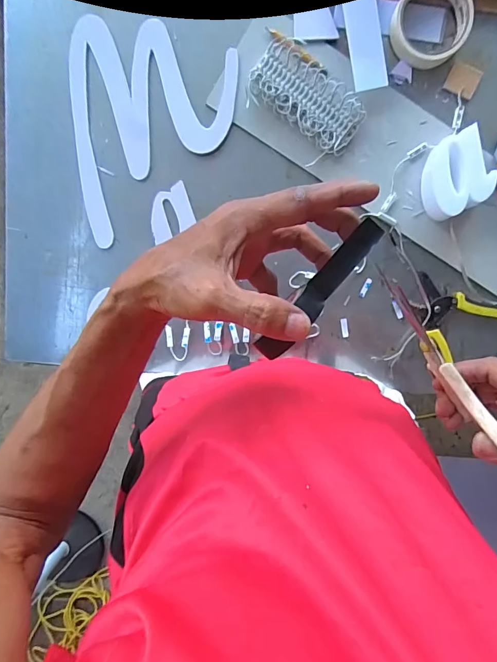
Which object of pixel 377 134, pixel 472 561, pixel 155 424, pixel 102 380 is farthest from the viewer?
pixel 377 134

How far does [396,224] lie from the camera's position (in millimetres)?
512

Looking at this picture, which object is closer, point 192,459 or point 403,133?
point 192,459

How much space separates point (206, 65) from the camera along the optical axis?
49.6cm

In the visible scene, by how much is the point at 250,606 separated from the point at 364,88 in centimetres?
53.1

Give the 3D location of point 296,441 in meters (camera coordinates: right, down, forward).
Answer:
(0.035, 0.080, 0.288)

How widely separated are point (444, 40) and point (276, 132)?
23.2 centimetres

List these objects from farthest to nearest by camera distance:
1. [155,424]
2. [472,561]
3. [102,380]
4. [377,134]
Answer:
[377,134]
[155,424]
[102,380]
[472,561]

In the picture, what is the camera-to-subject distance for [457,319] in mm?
526

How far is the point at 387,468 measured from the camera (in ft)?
0.897

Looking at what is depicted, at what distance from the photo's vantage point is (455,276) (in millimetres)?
525

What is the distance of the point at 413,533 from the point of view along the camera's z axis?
233 millimetres

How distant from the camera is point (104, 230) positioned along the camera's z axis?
526 millimetres

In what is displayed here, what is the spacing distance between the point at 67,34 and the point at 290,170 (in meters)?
0.324

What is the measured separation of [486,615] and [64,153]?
60.4 cm

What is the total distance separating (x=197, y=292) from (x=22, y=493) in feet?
0.656

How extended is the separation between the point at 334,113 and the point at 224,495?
1.472 feet

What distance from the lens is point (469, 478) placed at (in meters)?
0.464

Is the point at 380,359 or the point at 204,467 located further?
the point at 380,359

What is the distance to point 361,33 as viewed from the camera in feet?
1.533

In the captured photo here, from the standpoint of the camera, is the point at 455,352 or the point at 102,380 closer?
the point at 102,380

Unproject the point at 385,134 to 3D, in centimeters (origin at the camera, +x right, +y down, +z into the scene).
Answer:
(17.1, -24.5, 49.6)

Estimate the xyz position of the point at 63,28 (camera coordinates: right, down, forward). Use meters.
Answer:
(-0.229, -0.376, 0.492)
